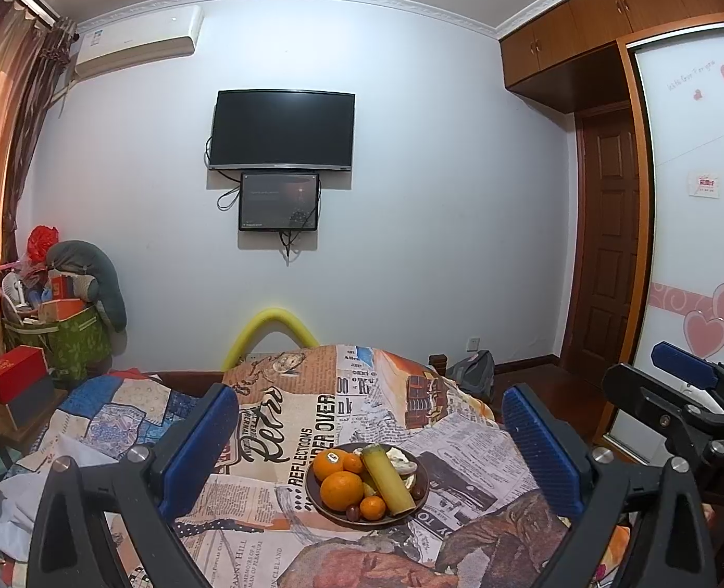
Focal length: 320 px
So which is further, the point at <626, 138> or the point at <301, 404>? The point at <626, 138>
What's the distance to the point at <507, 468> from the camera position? 48 cm
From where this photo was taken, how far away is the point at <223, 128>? 134 cm
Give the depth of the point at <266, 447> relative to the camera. 54 cm
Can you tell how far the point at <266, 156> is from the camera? 142 cm
